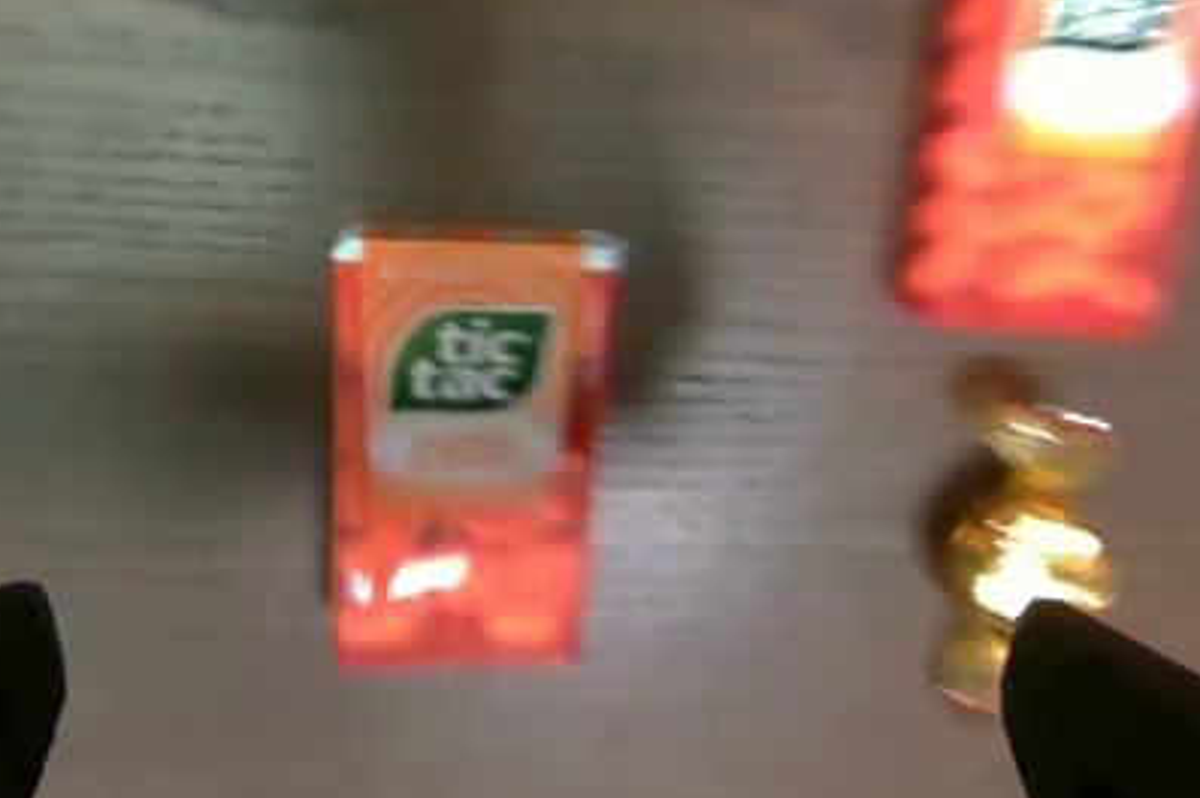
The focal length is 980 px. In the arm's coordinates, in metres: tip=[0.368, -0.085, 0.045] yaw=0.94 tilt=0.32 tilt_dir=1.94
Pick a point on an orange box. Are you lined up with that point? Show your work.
Orange box: at (476, 306)
Spot straight below the gripper: (465, 481)
Gap right in the picture ≈ 0.001 m
Gap up in the picture ≈ 0.026 m
Picture right, in the arm's axes = (cos(yaw), sin(yaw)) = (cos(0.94), sin(0.94)) = (0.590, 0.808)
Picture up, in the arm's axes = (-sin(yaw), cos(yaw)) = (-0.808, 0.590)
Move = gap right · picture right + gap up · picture up = 0.001 · (0.590, 0.808) + 0.026 · (-0.808, 0.590) = (-0.020, 0.016) m
Target = tip + move = (0.368, -0.085) + (-0.020, 0.016) = (0.348, -0.069) m
Length of the move = √((-0.020)² + 0.016²) = 0.026 m
Lined up (within 0.02 m)? 0.026 ≥ 0.02, so no
